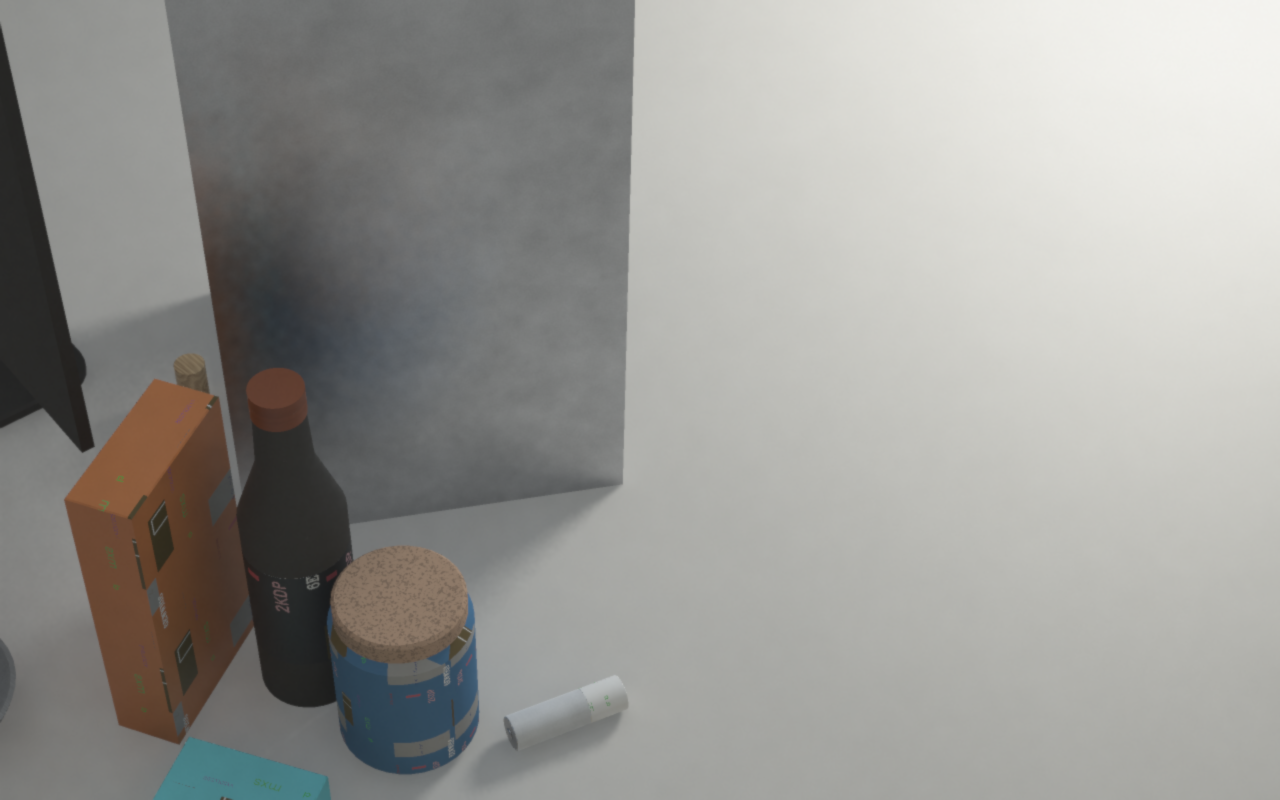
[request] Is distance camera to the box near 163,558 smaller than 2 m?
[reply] Yes
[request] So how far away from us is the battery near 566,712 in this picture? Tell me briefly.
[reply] 1.24 m from the camera.
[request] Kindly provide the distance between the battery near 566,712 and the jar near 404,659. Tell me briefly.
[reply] Roughly 0.13 m in a straight line.
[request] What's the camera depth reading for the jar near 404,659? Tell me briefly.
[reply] Depth: 1.16 m.
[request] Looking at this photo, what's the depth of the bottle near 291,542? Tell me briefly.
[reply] Maybe 1.16 m.
